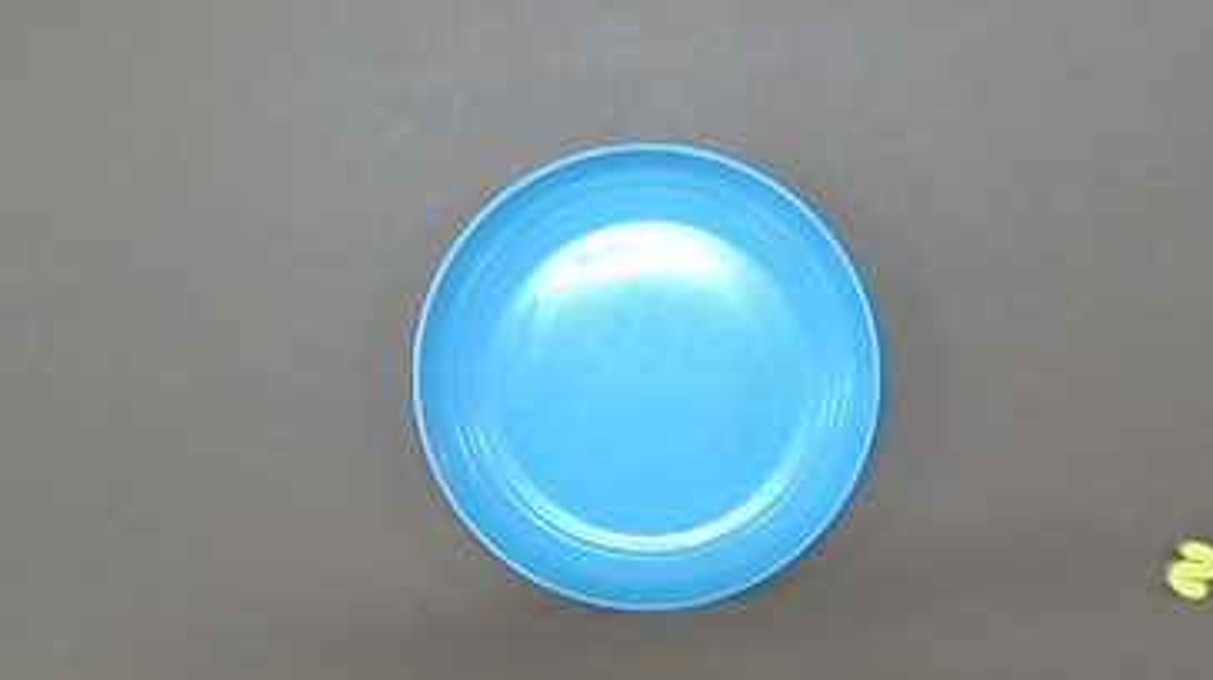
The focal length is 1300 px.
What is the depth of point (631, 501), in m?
0.569
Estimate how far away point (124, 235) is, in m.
0.561
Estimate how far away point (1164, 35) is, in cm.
54.8
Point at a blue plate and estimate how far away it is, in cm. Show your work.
Position in the image: (644, 328)
Edges: (648, 145), (648, 608)
Size in the image = 608 − 145 = 463 px
Physical size ≈ 19.6 cm
Depth = focal length × physical size / size in the image = 1300 × 19.6 / 463 = 55.0 cm
